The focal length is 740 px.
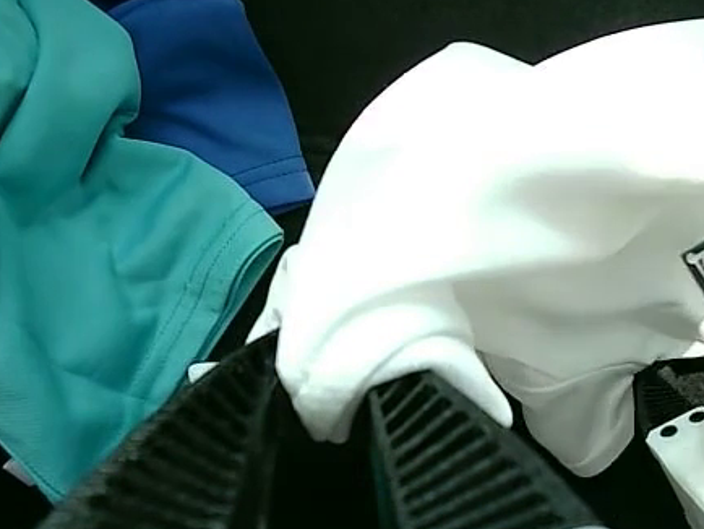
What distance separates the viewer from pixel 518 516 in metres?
0.089

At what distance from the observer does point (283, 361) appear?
12.2 cm

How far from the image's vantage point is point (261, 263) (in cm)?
29.0

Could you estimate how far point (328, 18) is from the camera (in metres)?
0.304

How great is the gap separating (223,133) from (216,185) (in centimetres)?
2.3

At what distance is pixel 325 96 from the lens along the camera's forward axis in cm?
30.6

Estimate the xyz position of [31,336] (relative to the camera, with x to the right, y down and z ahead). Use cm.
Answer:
(-11.2, 2.5, 26.6)

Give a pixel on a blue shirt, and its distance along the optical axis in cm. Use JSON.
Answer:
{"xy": [193, 26], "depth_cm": 28.5}

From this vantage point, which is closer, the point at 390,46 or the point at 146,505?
the point at 146,505

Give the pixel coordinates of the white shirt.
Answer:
[566, 206]

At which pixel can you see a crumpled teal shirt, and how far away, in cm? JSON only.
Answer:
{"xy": [64, 239], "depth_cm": 28.2}

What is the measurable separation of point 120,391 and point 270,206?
0.091 meters

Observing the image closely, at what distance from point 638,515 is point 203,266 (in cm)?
19.7

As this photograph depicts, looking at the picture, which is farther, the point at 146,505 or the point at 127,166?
the point at 127,166

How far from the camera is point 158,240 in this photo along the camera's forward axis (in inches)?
11.48

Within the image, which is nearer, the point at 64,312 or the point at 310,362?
the point at 310,362

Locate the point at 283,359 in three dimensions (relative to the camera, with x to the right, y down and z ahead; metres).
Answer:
(-0.011, 0.016, 0.122)

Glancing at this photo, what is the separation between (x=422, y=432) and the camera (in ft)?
0.340

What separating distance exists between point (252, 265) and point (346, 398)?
0.581 ft

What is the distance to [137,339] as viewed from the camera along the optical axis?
29.4 cm
